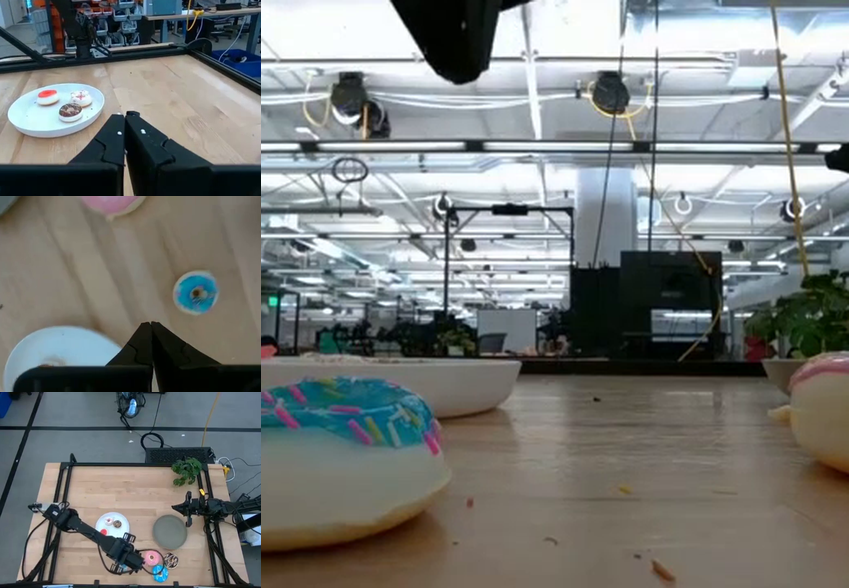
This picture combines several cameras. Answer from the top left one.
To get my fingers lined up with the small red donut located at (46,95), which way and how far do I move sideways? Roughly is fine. Roughly 0.14 metres left for the small red donut located at (46,95).
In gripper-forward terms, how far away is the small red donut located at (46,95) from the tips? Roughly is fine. Roughly 0.34 metres ahead of the tips.
